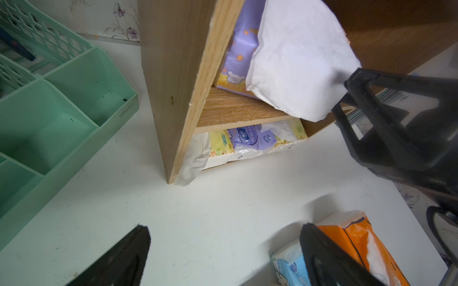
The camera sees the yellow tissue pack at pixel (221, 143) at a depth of 0.260 m.
